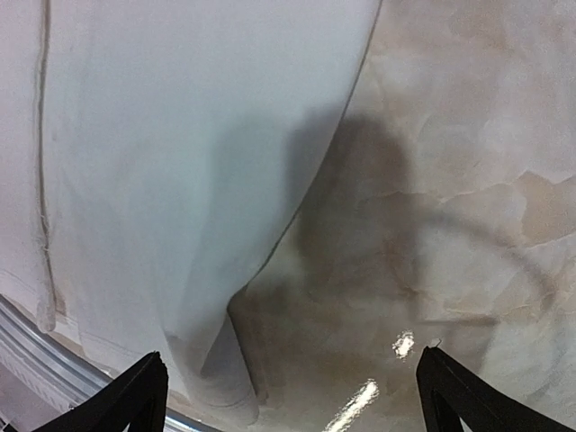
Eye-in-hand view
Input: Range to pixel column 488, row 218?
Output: Approximately 3.7 inches.
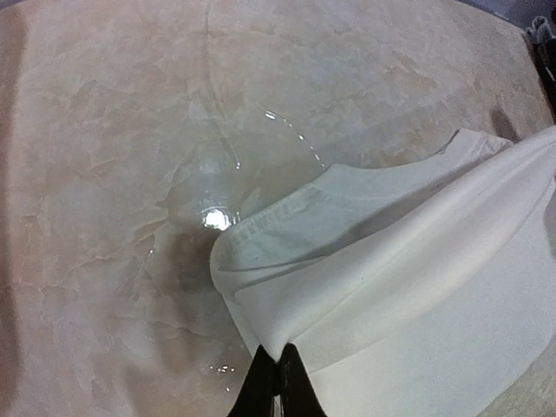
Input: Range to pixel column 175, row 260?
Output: Approximately 6.3 inches.
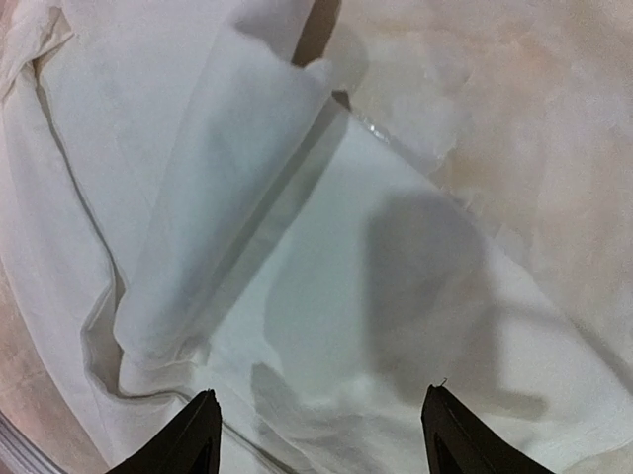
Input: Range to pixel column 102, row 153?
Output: Approximately 5.2 inches.
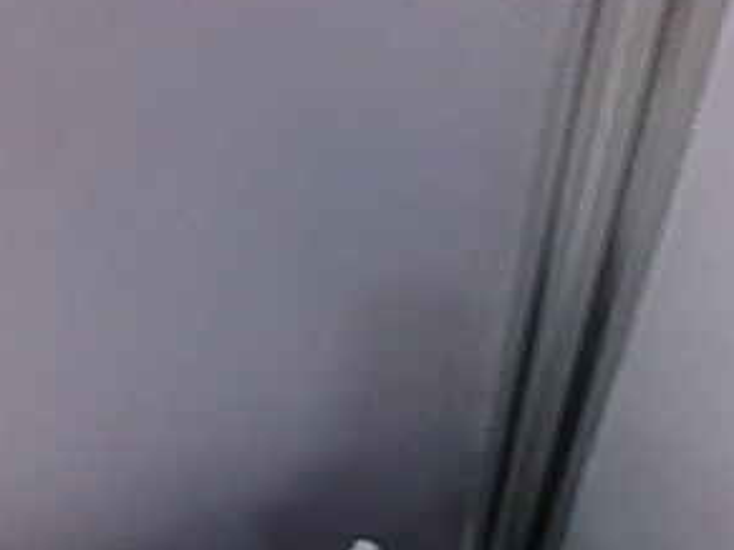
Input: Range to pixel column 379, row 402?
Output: Approximately 12.1 inches.
